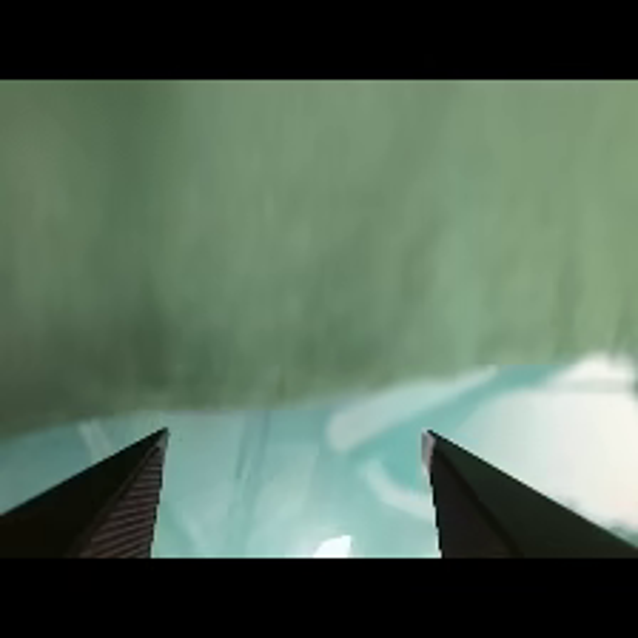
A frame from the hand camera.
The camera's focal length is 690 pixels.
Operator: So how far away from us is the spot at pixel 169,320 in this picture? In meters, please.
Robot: It's 0.187 m away.
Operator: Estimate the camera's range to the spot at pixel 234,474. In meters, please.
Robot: Looks like 0.221 m.
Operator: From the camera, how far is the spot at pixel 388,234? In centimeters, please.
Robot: Around 21.7 cm.
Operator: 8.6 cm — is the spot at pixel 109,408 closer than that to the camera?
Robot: No.
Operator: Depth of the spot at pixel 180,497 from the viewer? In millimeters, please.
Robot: It's about 212 mm away.
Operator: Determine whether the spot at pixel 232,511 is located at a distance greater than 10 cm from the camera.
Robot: Yes.
